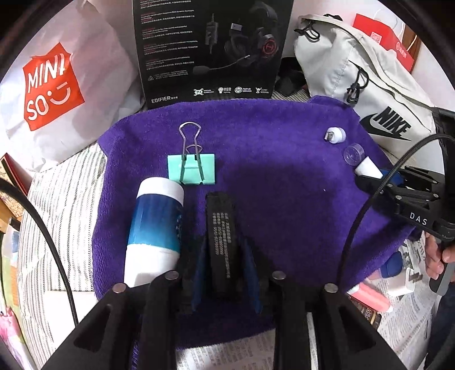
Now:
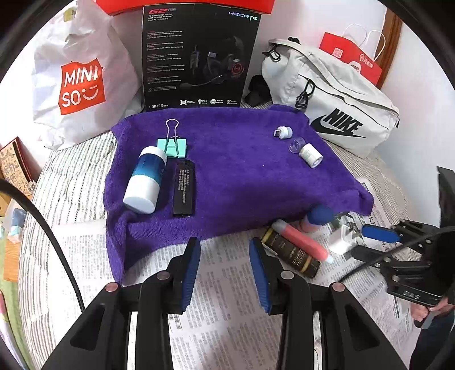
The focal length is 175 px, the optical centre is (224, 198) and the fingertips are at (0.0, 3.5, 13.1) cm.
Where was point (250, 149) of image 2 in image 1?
[304, 165]
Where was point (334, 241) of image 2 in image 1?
[395, 286]
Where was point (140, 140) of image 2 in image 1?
[141, 158]
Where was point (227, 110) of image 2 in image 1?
[264, 103]
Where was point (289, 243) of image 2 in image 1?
[358, 306]
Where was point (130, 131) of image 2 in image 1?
[124, 144]
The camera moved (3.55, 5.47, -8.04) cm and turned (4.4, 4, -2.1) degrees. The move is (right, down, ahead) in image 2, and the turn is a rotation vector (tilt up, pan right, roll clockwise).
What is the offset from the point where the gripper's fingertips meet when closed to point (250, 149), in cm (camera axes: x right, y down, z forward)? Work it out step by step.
In image 1: (304, 165)
Lens distortion: too large to triangulate
Depth by eye ≈ 26.6 cm
Right of the camera ≈ 4.1 cm
Down from the camera ≈ -7.6 cm
Offset = (right, down, depth) − fingertips = (4.1, -7.6, 26.6) − (0.0, 3.5, 13.1) = (4.1, -11.1, 13.5) cm
If I closed now, would that point be between the fingertips? no
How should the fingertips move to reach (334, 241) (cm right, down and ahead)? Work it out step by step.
In image 1: (395, 286)
Lens distortion: too large to triangulate
Depth by eye ≈ 18.3 cm
Right of the camera ≈ 13.7 cm
Down from the camera ≈ 5.4 cm
Offset = (right, down, depth) − fingertips = (13.7, 5.4, 18.3) − (0.0, 3.5, 13.1) = (13.7, 1.9, 5.2) cm
If I closed now, would that point be between the fingertips? no
